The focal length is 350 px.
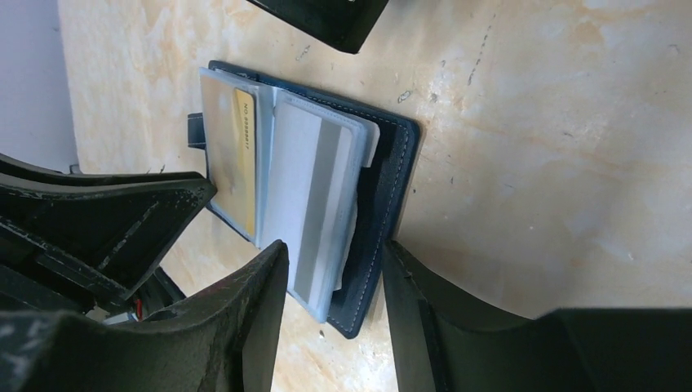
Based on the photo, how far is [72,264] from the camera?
0.572ft

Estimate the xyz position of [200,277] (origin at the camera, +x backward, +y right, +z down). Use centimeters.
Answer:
(-30.1, -12.5, 6.8)

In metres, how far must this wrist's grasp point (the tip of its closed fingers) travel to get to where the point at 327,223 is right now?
0.01

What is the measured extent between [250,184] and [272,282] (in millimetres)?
93

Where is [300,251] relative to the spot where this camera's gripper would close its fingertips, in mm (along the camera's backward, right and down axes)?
(-22, -18, 5)

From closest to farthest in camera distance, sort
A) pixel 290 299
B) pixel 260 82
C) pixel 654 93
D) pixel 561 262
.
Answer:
pixel 654 93 < pixel 561 262 < pixel 260 82 < pixel 290 299

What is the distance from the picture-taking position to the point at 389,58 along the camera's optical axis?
137mm

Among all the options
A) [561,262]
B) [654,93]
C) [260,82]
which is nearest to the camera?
[654,93]

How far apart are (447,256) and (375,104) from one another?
2.64 inches

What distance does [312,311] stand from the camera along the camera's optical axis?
0.558ft

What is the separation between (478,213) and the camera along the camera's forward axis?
12.3 cm

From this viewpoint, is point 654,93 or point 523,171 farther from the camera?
point 523,171

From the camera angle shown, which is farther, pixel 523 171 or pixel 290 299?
pixel 290 299

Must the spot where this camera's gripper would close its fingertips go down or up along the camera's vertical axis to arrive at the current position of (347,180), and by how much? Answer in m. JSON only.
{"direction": "up", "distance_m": 0.028}

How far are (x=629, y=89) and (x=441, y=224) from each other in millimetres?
69

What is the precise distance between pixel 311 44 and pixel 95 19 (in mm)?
349

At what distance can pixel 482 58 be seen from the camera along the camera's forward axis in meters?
0.11

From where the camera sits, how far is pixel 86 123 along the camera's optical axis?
1.570ft

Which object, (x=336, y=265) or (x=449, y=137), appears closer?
(x=449, y=137)

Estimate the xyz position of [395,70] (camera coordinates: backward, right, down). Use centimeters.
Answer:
(-13.6, 1.9, -4.9)

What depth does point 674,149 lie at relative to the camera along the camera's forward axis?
0.283 ft

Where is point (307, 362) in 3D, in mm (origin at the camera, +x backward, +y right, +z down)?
(-212, -24, 99)

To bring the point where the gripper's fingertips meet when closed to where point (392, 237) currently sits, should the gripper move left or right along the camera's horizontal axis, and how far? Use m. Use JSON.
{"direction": "right", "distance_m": 0.024}

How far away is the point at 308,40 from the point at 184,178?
127 millimetres

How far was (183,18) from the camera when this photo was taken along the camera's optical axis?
0.800 ft

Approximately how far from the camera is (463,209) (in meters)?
0.13

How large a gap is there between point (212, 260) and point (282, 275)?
0.543ft
